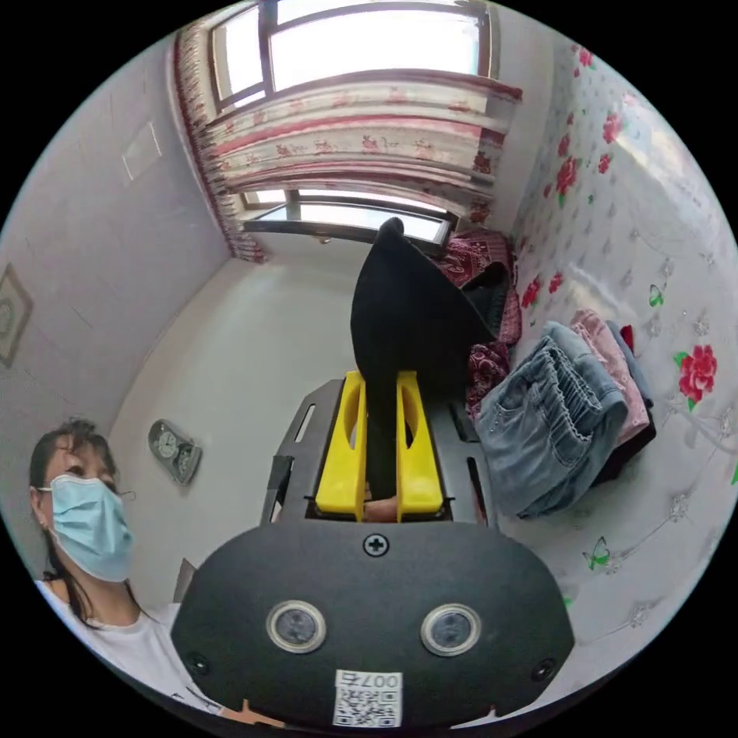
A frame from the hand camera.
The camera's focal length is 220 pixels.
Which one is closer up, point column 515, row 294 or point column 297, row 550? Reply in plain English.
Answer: Between point column 297, row 550 and point column 515, row 294, the nearer to the camera turns out to be point column 297, row 550.
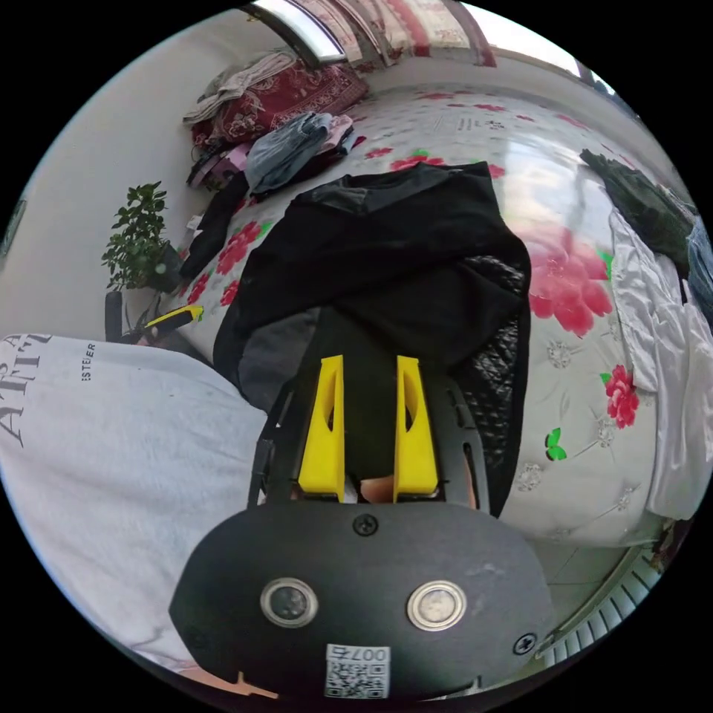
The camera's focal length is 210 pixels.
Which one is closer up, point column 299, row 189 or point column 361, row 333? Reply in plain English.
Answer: Between point column 361, row 333 and point column 299, row 189, the nearer to the camera turns out to be point column 361, row 333.
